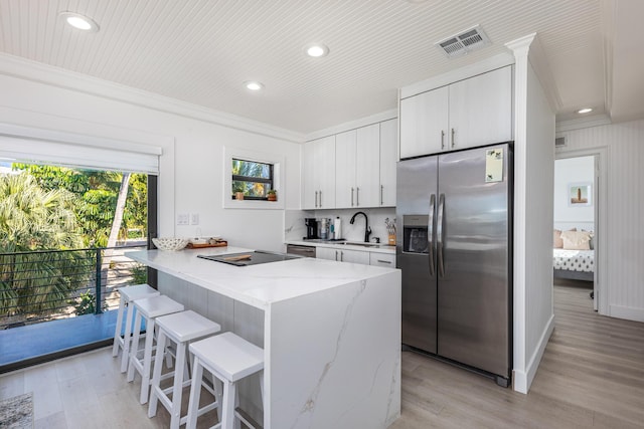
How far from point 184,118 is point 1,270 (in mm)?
2273

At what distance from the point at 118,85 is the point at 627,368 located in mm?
4923

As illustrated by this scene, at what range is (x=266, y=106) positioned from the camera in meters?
3.34

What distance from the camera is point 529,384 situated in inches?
85.7

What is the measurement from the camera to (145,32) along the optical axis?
6.52ft

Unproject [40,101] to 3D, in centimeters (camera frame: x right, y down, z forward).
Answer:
(-225, -90, 245)

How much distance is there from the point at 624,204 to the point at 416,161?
113 inches

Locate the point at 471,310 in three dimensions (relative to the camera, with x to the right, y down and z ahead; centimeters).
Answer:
(113, 73, 231)

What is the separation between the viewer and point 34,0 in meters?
1.68

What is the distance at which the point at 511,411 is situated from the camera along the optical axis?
6.27 feet

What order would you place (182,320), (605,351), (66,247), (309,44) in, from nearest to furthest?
(182,320)
(309,44)
(605,351)
(66,247)

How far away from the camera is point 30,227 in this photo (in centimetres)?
329

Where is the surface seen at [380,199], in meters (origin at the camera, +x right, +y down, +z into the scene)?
(0.68, -0.17, 3.53)

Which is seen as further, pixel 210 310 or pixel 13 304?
pixel 13 304

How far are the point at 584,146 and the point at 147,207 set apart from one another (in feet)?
16.7

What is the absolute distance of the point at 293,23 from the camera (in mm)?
1892

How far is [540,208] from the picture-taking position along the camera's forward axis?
2.63 m

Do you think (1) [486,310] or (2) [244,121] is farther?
(2) [244,121]

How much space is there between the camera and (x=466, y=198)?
2336mm

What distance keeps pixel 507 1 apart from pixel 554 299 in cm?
444

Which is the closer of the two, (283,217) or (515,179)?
(515,179)

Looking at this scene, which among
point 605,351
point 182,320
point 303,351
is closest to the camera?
point 303,351

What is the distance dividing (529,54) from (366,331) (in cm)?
218
